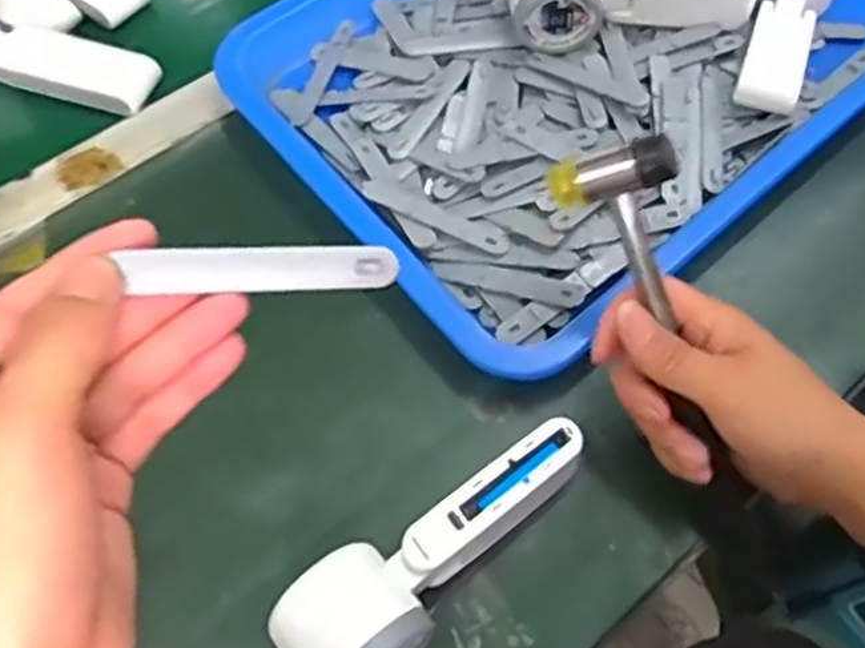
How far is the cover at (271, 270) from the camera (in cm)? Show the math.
Endpoints: (118, 271), (399, 268)
Actual size ≈ 9.5 cm
Size in pixels = √((399 − 118)² + (271 − 268)²) = 281 px
Focal length ≈ 850 px
Distance = focal length × actual size / size in pixels = 850 × 9.5 / 281 = 28.7 cm
